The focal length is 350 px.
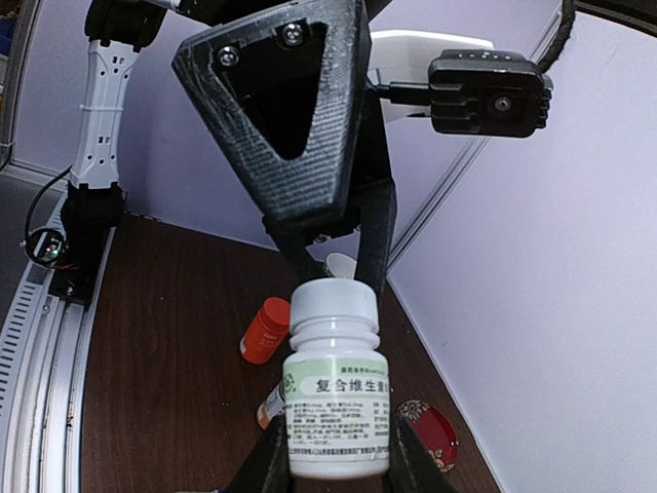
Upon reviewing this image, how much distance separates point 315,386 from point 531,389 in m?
0.699

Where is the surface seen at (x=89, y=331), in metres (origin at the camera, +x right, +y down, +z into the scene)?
(-0.335, 0.120, 0.388)

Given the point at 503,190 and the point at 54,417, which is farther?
the point at 503,190

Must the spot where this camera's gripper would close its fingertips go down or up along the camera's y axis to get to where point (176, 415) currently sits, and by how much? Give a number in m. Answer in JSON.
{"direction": "down", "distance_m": 0.164}

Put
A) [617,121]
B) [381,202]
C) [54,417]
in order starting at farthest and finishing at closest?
[617,121], [54,417], [381,202]

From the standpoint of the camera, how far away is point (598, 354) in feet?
1.623

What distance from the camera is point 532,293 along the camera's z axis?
64.5 cm

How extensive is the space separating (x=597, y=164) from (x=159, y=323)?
86.9 cm

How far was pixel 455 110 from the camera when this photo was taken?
0.133 meters

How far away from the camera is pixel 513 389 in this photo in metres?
0.616

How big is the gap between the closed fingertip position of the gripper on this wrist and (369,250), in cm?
7.3

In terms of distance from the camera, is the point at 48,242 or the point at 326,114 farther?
the point at 48,242

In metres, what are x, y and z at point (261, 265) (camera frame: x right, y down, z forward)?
(-0.152, 0.046, 0.724)

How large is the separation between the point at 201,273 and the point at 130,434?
0.332 metres

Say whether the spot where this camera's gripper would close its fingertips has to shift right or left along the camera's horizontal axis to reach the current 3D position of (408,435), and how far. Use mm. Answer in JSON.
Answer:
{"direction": "right", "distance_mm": 17}

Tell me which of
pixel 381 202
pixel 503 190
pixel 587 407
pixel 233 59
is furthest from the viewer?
pixel 503 190

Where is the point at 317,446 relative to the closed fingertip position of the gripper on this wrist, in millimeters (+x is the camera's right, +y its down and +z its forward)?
(-5, -9, -22)

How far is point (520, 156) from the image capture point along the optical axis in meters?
0.739

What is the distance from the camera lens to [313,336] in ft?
0.281

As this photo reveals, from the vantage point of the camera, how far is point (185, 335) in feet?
1.588

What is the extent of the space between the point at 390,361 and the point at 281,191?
69.0 centimetres

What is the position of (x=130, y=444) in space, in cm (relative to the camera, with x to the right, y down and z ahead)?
(-23.6, 23.4, 31.2)

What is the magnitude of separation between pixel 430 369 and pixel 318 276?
0.705 metres

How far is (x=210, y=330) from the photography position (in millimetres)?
522

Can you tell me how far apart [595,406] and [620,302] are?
0.197 metres

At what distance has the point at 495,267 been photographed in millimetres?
738

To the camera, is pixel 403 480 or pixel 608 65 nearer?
pixel 403 480
